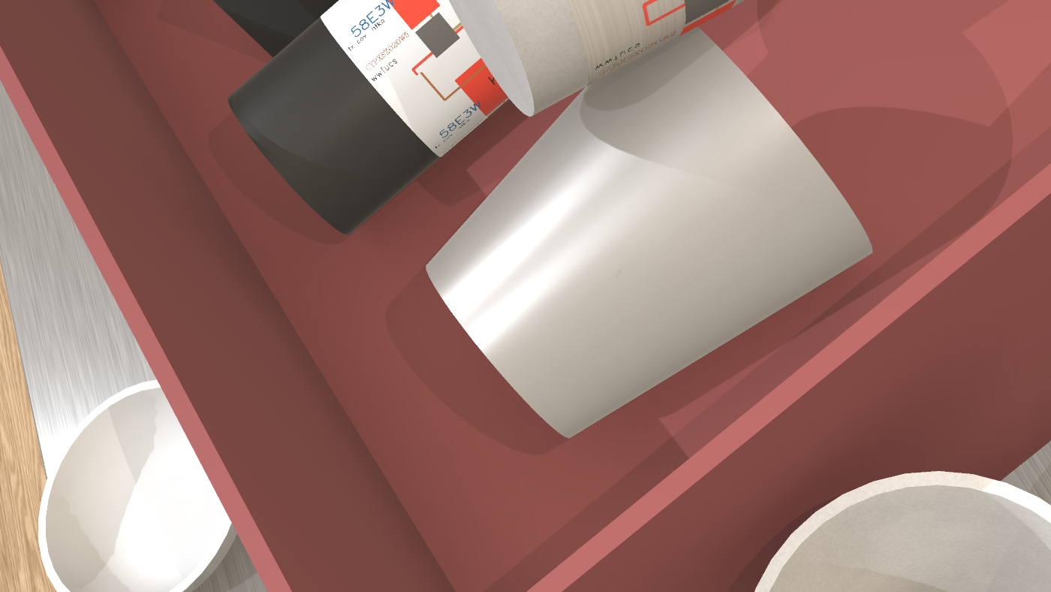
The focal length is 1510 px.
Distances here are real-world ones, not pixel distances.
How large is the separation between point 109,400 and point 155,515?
0.135ft

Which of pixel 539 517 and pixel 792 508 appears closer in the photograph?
pixel 792 508

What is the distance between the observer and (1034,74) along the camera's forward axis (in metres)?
0.436

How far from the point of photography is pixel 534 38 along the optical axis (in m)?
0.339

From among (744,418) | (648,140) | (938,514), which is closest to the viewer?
(744,418)

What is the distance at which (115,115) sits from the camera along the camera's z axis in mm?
510

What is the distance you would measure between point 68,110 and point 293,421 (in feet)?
0.404

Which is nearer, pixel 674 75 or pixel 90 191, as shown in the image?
pixel 674 75

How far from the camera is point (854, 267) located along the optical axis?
0.435 m

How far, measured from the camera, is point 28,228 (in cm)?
58.9

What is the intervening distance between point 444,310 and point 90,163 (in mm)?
120

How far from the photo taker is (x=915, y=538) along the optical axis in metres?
0.338

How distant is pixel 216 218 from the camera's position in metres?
0.530

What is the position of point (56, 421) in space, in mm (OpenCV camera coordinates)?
(-169, 45, 543)

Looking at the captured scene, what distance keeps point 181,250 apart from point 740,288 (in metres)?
0.175

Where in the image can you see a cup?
(643, 235)

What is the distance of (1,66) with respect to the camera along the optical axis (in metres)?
0.444

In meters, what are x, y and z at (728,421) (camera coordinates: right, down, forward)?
(0.058, 0.036, 0.433)
